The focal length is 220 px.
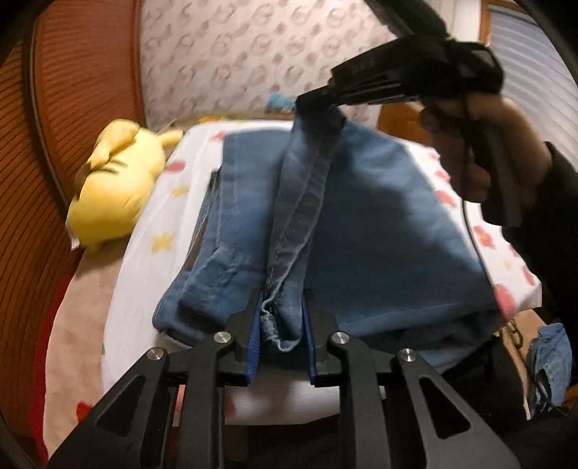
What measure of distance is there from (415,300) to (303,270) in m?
0.093

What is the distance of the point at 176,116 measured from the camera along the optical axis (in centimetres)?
166.2

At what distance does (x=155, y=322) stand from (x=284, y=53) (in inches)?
82.19

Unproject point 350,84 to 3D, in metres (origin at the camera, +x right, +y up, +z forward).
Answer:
(0.053, 0.123, 0.136)

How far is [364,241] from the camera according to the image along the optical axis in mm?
175

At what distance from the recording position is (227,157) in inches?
8.30

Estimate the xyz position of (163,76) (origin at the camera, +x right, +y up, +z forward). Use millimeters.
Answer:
(-1043, 1455, 1338)

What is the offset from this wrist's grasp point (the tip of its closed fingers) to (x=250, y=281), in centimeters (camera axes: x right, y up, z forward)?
(-1.9, 1.1, 0.3)

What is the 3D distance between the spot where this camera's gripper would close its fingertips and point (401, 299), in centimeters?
8.9

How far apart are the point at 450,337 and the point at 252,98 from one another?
2094 millimetres

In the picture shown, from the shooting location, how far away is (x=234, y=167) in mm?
205

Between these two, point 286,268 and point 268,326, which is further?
point 286,268

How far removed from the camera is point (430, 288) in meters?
0.151

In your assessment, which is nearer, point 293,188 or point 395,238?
point 293,188

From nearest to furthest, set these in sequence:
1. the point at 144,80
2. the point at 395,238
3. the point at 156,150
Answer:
1. the point at 395,238
2. the point at 156,150
3. the point at 144,80

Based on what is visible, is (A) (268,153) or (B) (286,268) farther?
(A) (268,153)

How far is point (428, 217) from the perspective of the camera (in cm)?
20.8

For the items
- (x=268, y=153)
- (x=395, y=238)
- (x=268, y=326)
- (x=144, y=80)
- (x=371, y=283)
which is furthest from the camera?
(x=144, y=80)

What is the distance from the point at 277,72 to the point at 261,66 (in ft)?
0.495

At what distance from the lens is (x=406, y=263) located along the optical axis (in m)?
0.165

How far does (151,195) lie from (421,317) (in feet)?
0.972

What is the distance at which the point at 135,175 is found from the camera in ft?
1.373

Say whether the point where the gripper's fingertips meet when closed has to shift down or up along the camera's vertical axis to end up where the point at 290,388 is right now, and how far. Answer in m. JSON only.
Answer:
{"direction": "down", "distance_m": 0.057}

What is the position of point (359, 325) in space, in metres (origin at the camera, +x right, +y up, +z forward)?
(0.049, -0.053, 0.131)

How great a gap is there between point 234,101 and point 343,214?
78.23 inches

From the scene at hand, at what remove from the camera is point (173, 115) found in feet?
5.394

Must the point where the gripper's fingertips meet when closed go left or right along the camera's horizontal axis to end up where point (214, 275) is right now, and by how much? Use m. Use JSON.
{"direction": "left", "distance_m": 0.041}
